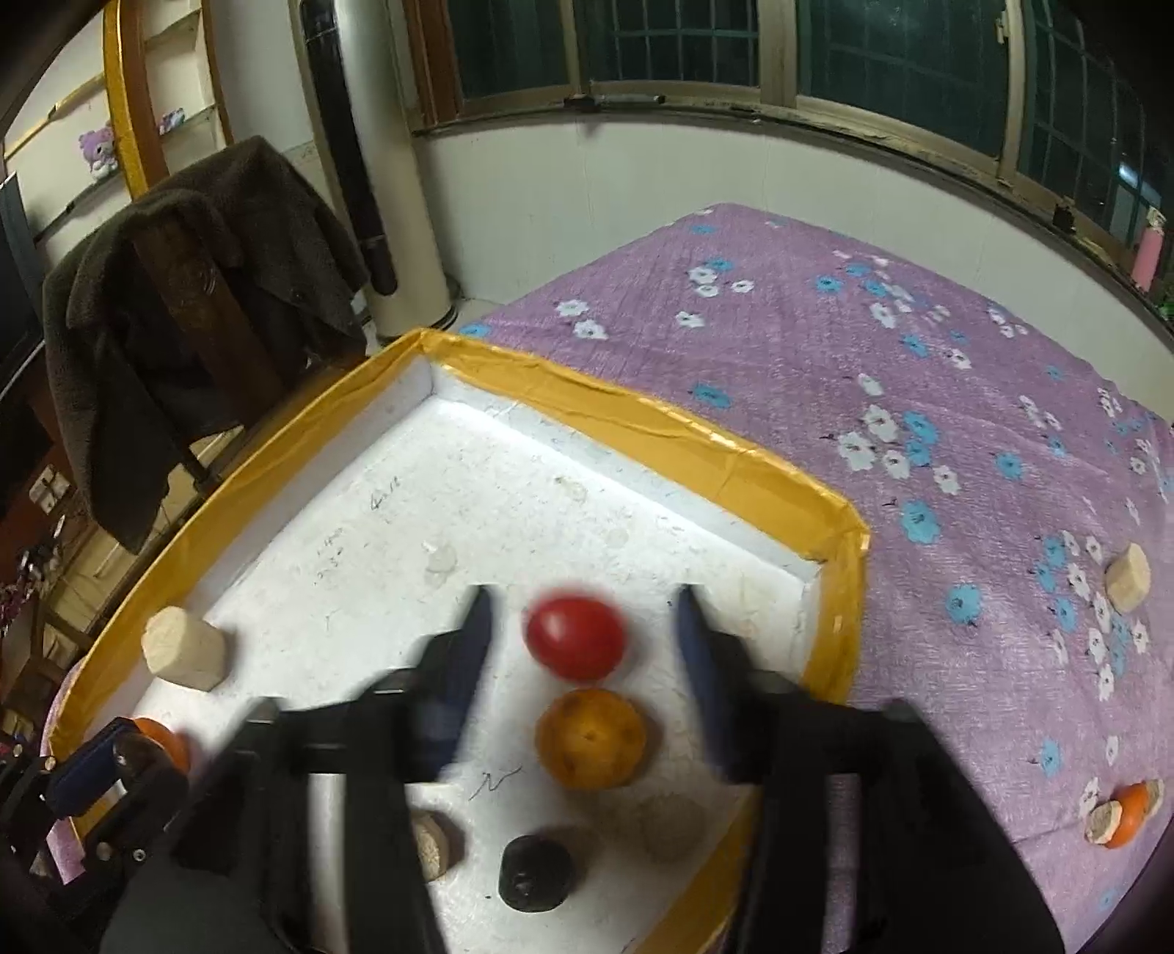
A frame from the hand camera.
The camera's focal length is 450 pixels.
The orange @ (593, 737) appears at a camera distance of 10.6 centimetres.
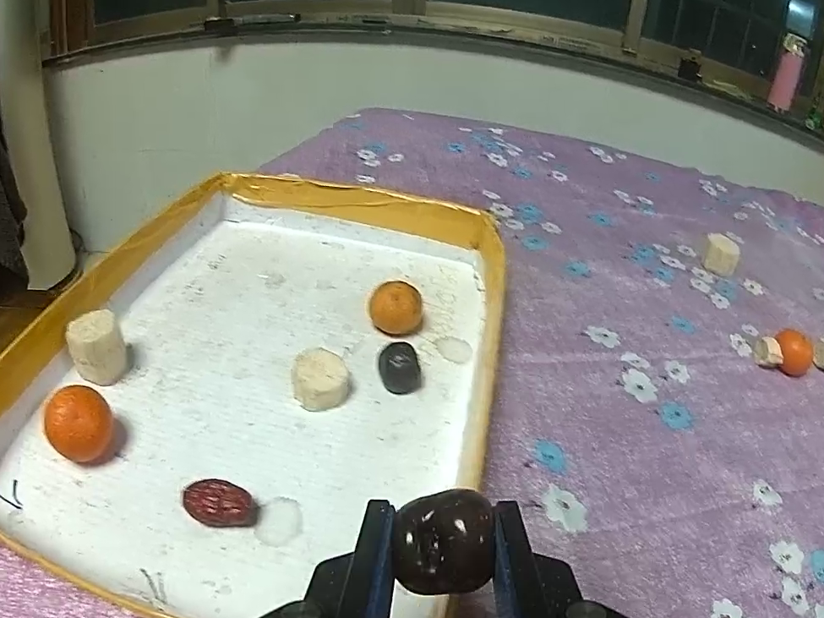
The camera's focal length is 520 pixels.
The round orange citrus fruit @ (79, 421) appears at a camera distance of 18.1 centimetres.
